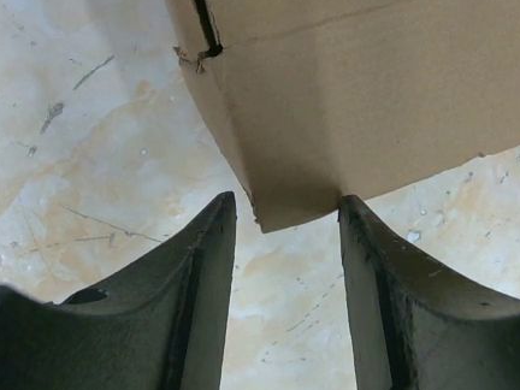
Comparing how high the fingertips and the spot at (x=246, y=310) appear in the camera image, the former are higher.
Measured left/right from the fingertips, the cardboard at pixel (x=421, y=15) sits 1.5 inches right.
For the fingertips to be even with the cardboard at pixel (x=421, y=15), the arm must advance 1.7 inches.
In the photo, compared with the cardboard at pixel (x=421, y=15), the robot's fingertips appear lower.
